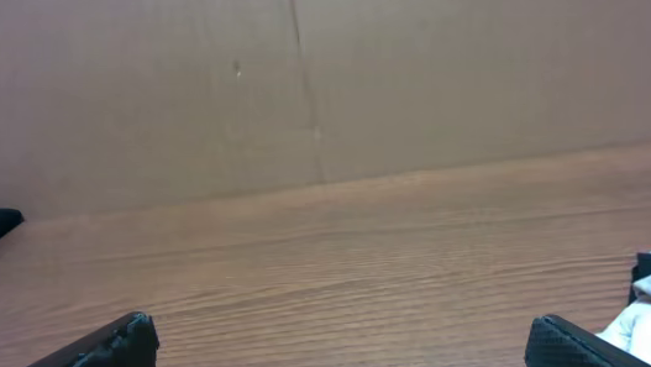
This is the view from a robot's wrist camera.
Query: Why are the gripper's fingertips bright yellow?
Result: They aren't yellow; the gripper's fingertips are black.
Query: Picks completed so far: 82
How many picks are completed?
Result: 82 picks
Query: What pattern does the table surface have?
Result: It has a wood grain pattern with streaks running across it.
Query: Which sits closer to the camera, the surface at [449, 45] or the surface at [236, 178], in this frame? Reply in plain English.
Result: The surface at [449, 45], I think.
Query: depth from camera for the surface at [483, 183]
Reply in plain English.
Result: The camera is 0.540 m from the surface at [483, 183].
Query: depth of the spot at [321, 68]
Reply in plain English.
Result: Maybe 0.579 m.
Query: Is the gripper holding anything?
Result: No, it's empty.
